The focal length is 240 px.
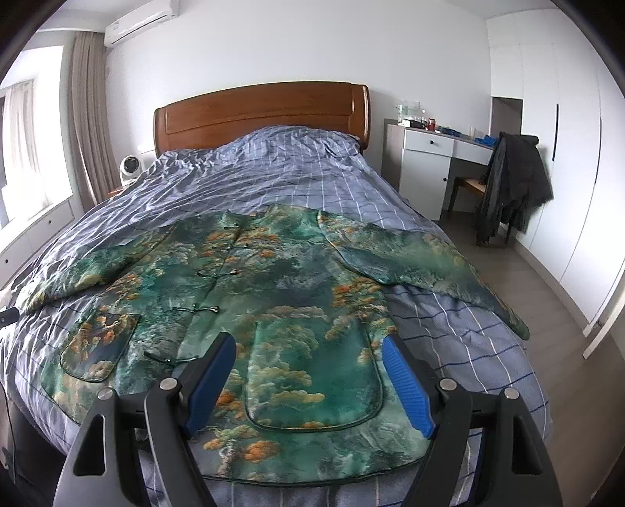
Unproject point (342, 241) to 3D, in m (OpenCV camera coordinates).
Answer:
(0.070, -0.057, 0.476)

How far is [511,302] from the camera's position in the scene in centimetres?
101.6

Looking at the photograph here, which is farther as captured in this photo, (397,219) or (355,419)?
(397,219)

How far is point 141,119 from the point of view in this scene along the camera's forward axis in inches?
61.85

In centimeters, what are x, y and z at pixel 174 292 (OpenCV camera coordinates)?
(-22.2, 3.7, 35.9)

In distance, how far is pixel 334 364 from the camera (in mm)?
247

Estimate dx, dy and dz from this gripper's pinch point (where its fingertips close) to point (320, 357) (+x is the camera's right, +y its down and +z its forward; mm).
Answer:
(14, 61, 125)

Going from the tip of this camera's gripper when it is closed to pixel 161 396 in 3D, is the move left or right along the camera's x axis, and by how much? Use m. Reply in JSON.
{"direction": "left", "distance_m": 0.051}

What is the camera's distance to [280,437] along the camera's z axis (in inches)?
7.07

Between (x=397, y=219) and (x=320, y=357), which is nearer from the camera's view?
(x=320, y=357)

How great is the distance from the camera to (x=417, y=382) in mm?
74

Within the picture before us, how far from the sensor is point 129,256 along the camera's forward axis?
0.429 meters

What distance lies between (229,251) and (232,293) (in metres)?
0.147

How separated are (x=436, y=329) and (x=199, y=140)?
2.042 m

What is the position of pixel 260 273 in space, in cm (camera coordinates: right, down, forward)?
(-8.1, 0.5, 40.8)

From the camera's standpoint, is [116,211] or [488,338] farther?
[116,211]

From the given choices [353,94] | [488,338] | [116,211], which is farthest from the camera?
[353,94]

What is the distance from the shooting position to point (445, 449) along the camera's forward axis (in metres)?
0.043

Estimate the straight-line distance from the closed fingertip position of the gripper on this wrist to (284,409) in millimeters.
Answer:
124

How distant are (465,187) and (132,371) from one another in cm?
220.4

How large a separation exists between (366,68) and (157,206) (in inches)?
73.28

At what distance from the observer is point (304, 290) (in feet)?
1.211

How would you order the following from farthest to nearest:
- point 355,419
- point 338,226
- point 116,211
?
1. point 116,211
2. point 338,226
3. point 355,419

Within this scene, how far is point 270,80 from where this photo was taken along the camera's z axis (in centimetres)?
148.6

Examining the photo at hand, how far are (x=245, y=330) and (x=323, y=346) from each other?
0.321 ft

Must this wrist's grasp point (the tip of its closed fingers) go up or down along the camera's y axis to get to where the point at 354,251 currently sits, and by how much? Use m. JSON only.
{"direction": "up", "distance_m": 0.070}

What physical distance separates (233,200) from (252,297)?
1.730 feet
